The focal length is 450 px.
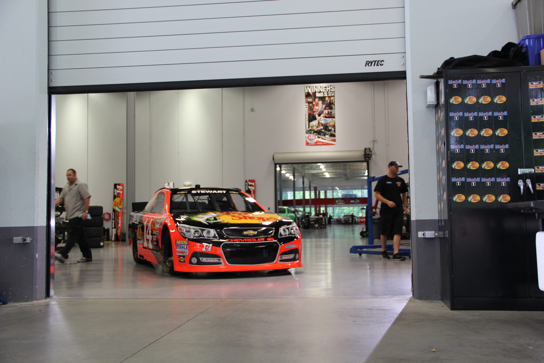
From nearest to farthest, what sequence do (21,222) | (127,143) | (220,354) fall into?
(220,354) < (21,222) < (127,143)

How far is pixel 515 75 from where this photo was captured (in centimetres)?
340

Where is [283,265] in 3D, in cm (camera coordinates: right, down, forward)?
(14, 103, 552)

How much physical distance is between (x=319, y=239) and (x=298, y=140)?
4989 mm

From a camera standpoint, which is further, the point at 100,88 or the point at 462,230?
the point at 100,88

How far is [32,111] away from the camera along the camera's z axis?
4.09m

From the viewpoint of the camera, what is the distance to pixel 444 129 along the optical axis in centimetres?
344

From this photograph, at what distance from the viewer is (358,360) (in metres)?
2.27

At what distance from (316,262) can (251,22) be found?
158 inches

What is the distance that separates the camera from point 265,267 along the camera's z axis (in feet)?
17.6

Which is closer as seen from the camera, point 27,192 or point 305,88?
point 27,192

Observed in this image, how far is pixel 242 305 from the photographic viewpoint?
373 cm

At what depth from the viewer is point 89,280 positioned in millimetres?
5379

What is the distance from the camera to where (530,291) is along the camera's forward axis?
332cm

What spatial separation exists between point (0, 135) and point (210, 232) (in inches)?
91.3

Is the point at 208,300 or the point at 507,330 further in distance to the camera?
the point at 208,300

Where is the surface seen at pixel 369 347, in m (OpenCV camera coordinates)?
(0.54, 0.92, 2.50)

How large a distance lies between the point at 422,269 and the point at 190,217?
9.40 ft

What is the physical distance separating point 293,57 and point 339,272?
295cm

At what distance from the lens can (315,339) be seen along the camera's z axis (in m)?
2.67

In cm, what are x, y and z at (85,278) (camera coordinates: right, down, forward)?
(-234, 121, 564)

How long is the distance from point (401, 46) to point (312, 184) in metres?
33.6

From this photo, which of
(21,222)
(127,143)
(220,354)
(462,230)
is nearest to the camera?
(220,354)
